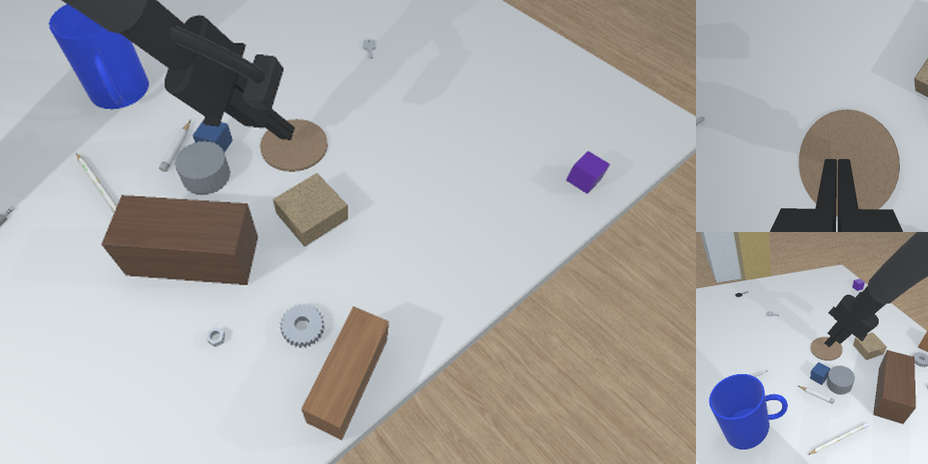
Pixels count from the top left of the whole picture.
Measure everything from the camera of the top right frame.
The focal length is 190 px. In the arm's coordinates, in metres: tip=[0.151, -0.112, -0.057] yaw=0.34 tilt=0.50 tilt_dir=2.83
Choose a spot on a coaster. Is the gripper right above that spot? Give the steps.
Coaster: pixel (854, 145)
Going straight down, the gripper lands at: (848, 167)
Error right in the picture ≈ 0.005 m
Error up in the picture ≈ 0.017 m
Picture right, in the arm's axes = (cos(yaw), sin(yaw)) = (cos(0.34), sin(0.34)) = (0.943, 0.333)
Picture up, in the arm's axes = (-sin(yaw), cos(yaw)) = (-0.333, 0.943)
Move = error right × picture right + error up × picture up = 0.005 × (0.943, 0.333) + 0.017 × (-0.333, 0.943) = (-0.001, 0.018) m
New position = tip + move = (0.151, -0.112) + (-0.001, 0.018) = (0.150, -0.094) m
Distance to move = √((-0.001)² + 0.018²) = 0.018 m
Lined up (within 0.02 m)? 0.018 < 0.02, so yes
